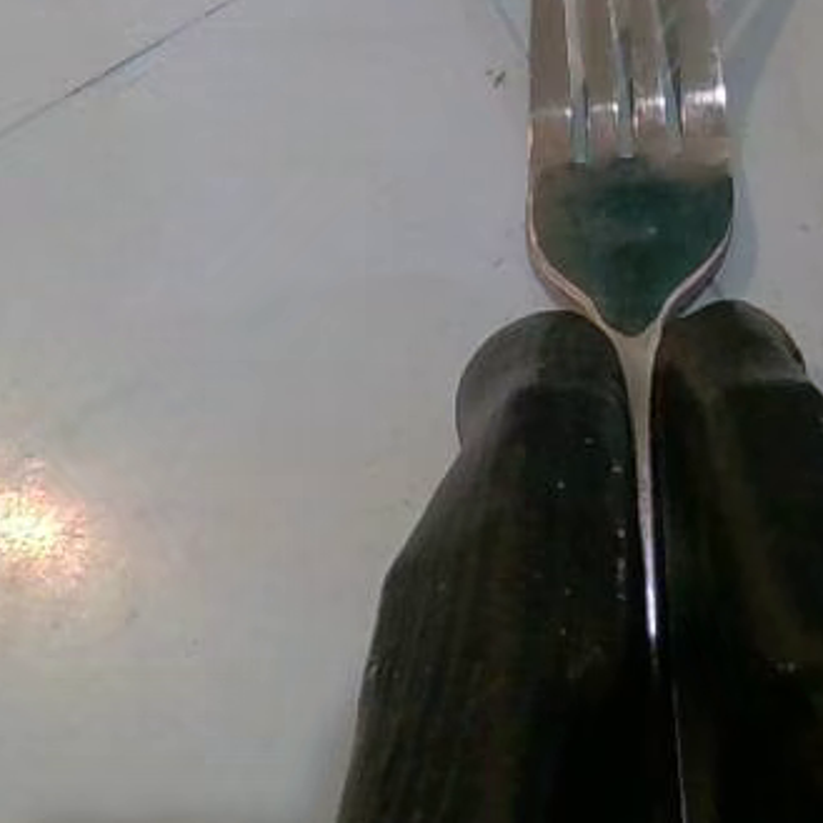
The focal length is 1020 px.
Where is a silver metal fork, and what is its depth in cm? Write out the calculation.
Position in the image: (629, 208)
Edge pixels: (531, 247), (724, 247)
Size in the image = 724 - 531 = 193 px
Real size: about 2.1 cm
Depth = focal length * real size / size in the image = 1020 * 2.1 / 193 = 11.1 cm
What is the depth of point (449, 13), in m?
0.129
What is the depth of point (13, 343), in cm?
11.8
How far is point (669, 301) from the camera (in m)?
0.108
